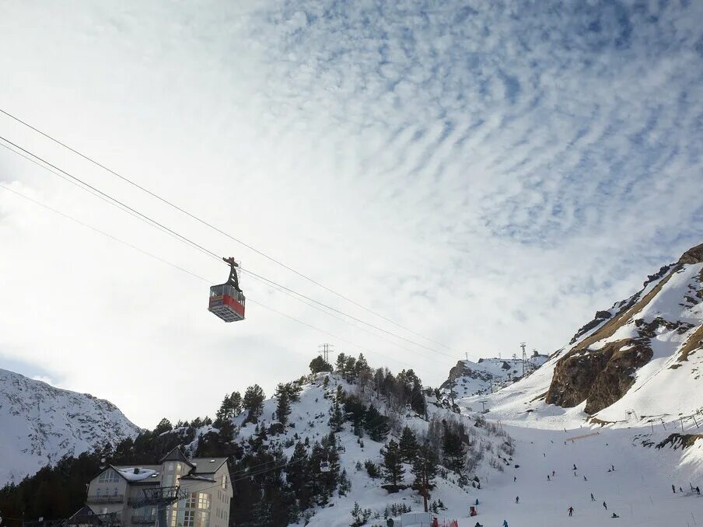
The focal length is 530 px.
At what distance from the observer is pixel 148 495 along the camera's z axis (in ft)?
204

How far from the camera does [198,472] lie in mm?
62208

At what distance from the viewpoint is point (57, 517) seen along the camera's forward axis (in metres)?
65.9

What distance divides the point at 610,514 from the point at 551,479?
33081mm

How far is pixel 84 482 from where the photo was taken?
242 feet

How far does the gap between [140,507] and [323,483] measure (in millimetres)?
23643

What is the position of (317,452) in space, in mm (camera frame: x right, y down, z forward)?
(-5093, 28792, 79753)

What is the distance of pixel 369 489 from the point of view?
230ft

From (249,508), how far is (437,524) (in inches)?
1184

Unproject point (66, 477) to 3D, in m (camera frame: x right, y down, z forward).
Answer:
(-41.61, 31.41, 77.60)

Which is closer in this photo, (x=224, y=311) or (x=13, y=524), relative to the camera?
(x=224, y=311)

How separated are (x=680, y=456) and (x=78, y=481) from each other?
82.8m

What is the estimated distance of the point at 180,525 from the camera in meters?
56.8

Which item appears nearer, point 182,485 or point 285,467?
point 182,485

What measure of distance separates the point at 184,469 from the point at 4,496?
93.8 feet

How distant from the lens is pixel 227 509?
65.1 metres

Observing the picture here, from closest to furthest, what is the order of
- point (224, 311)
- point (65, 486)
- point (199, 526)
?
point (224, 311)
point (199, 526)
point (65, 486)

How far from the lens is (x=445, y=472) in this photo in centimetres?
7840

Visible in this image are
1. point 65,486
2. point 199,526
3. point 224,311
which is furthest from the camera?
point 65,486

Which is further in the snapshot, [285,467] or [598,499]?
[285,467]

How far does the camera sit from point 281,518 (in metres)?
64.7

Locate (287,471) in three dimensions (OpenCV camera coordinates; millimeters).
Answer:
(-9360, 30553, 77140)

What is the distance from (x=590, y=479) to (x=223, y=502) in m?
51.3
